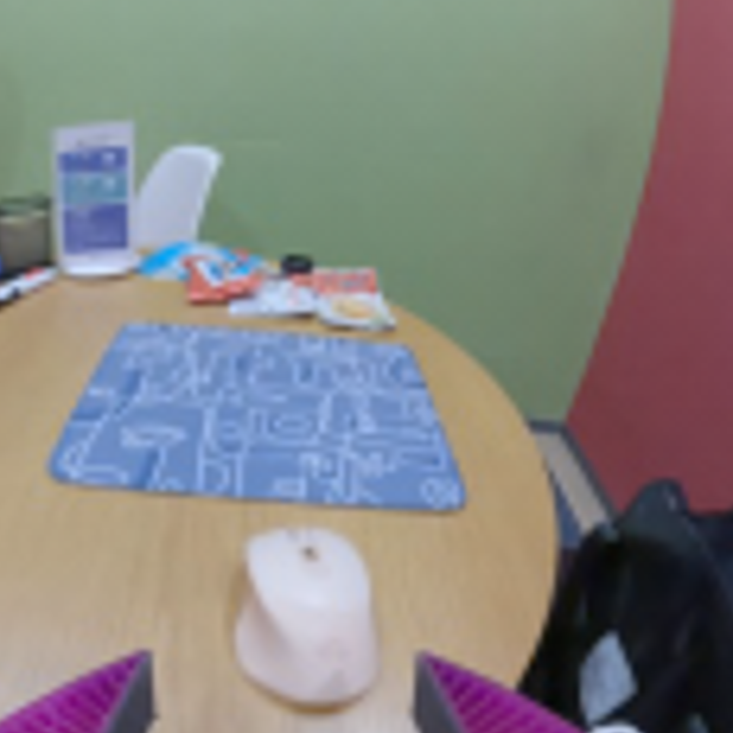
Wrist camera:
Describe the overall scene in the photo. A round wooden table holds a computer mouse, a patterned mat, some colourful packets and an upright display sign. A white chair stands behind the table, and a dark bag-like item is at the lower right. The jaws of a gripper are visible at the bottom edge.
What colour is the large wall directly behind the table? Green
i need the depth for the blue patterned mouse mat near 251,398 The distance from the camera to the blue patterned mouse mat near 251,398 is 457 millimeters.
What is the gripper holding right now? The gripper isn't holding anything.
